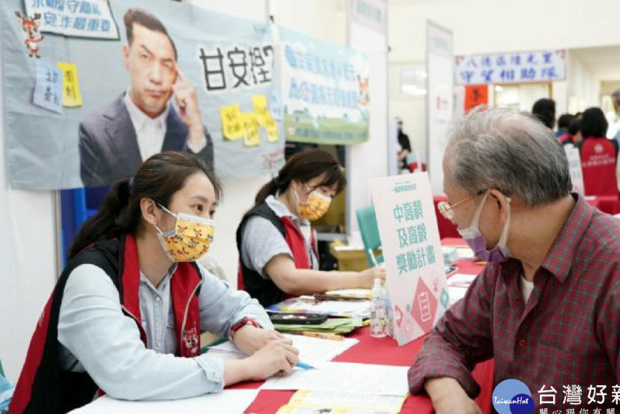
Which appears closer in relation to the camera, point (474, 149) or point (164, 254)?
point (474, 149)

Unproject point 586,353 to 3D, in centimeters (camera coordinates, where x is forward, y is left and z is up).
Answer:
(125, -53, -28)

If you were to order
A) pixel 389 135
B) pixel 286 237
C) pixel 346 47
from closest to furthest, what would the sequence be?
pixel 286 237
pixel 346 47
pixel 389 135

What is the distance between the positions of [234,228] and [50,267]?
1.89m

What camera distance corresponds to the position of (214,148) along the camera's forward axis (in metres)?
4.11

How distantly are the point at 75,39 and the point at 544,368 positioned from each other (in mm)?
2559

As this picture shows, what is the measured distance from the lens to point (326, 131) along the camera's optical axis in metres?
5.24

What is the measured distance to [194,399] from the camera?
1468mm

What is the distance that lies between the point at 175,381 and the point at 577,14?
822 centimetres

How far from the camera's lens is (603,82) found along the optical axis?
58.2 ft

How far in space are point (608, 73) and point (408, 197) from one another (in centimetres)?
1489

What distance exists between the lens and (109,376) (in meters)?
1.45

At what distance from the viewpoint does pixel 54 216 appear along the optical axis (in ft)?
10.3

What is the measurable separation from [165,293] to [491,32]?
776 centimetres

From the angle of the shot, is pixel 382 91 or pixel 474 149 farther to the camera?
pixel 382 91

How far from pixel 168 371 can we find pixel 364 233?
2.24m

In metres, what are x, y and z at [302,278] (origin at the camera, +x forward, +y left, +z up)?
(2.52, 0.03, -0.27)

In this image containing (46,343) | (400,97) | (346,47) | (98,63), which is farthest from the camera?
(400,97)

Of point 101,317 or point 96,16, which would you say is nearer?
point 101,317

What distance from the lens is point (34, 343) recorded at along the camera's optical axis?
160 centimetres

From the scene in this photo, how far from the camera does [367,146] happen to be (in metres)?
5.89

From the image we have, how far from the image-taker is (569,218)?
129 centimetres

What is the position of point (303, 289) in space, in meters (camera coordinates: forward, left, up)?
(2.55, 0.02, -0.32)
